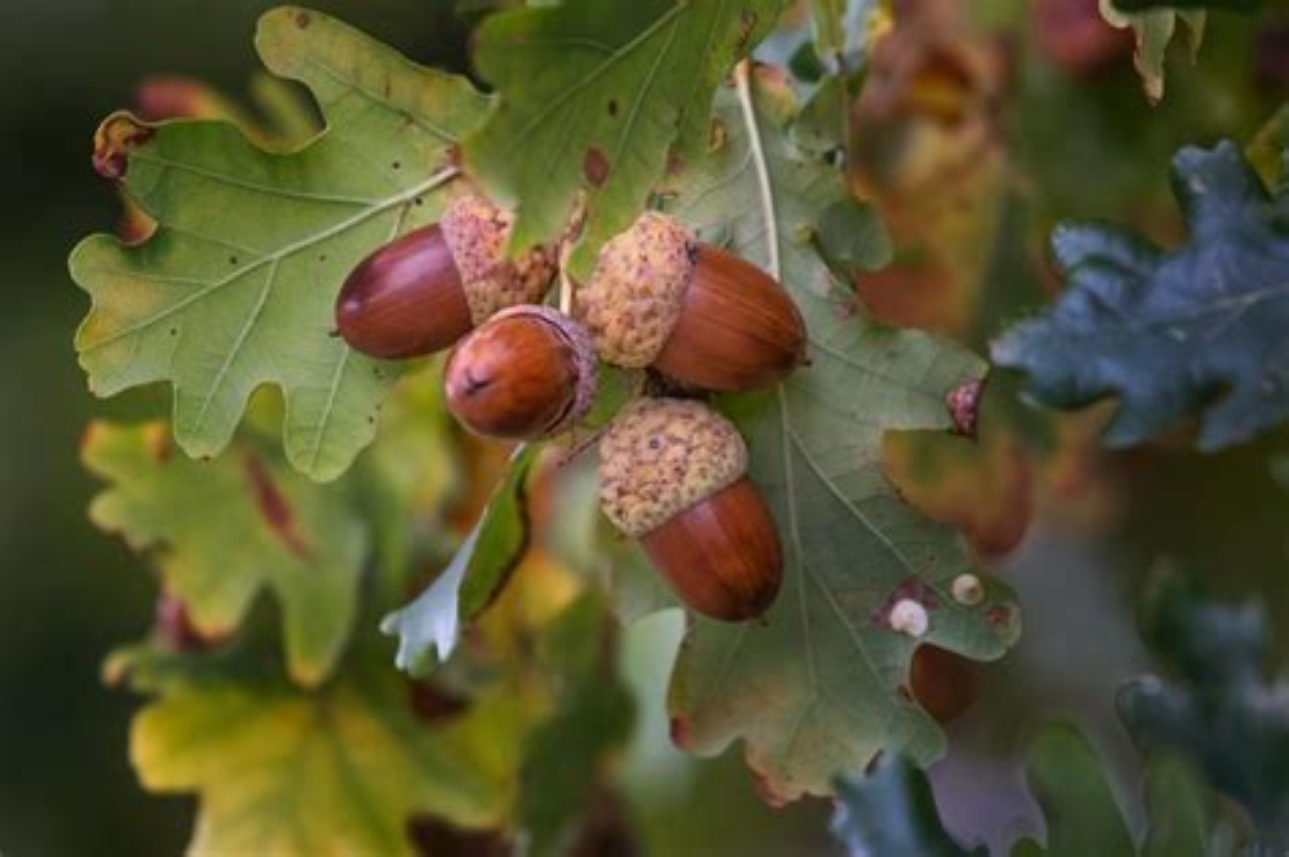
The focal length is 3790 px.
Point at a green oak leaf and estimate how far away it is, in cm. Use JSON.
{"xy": [822, 496], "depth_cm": 50.0}
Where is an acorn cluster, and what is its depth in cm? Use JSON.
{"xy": [561, 363], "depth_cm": 46.6}
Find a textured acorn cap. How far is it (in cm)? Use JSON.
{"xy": [637, 289], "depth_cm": 47.5}
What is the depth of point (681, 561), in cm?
48.0
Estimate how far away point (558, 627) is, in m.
0.65
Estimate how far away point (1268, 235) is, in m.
0.44
